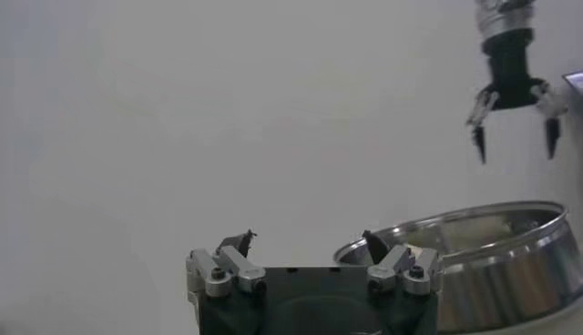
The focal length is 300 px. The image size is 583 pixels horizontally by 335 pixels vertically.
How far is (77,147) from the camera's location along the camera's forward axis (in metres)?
0.626

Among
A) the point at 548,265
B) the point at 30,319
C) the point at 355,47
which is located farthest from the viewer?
the point at 355,47

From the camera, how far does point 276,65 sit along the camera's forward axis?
0.720 metres

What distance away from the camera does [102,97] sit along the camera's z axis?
2.113 feet

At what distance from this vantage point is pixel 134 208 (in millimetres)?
632

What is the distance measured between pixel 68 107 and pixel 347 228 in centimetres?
66.4

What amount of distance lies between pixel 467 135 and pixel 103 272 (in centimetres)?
91.7

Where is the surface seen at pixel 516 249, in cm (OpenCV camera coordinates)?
(20.8, 7.5, 27.6)

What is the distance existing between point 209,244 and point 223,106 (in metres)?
0.309

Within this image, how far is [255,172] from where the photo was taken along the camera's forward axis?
0.683 metres

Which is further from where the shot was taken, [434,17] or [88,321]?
[434,17]

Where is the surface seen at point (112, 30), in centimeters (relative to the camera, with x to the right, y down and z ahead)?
(-40.2, -30.7, 66.0)

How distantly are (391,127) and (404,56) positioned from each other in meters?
0.196

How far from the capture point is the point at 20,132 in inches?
23.96

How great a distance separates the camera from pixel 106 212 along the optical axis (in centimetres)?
62.2

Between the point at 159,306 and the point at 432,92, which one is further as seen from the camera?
the point at 432,92

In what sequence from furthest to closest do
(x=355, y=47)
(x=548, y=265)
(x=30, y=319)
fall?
(x=355, y=47) > (x=30, y=319) > (x=548, y=265)

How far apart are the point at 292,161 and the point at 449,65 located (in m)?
0.503

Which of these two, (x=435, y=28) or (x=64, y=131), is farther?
(x=435, y=28)

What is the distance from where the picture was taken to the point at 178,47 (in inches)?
26.93

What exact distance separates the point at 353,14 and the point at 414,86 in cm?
24.3

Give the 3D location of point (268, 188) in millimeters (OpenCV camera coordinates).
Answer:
(-56, 46, 683)

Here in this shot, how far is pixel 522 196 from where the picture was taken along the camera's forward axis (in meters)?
0.789
